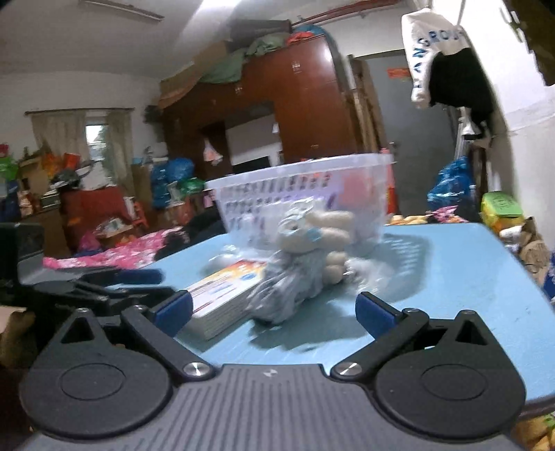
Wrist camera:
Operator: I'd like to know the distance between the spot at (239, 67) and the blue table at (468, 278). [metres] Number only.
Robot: 3.22
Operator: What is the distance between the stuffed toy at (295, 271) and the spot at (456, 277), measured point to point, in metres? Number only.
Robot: 0.18
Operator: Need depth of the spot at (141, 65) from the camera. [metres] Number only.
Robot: 3.07
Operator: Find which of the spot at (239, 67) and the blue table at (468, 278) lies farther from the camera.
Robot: spot at (239, 67)
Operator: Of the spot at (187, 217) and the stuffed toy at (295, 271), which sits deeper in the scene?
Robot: spot at (187, 217)
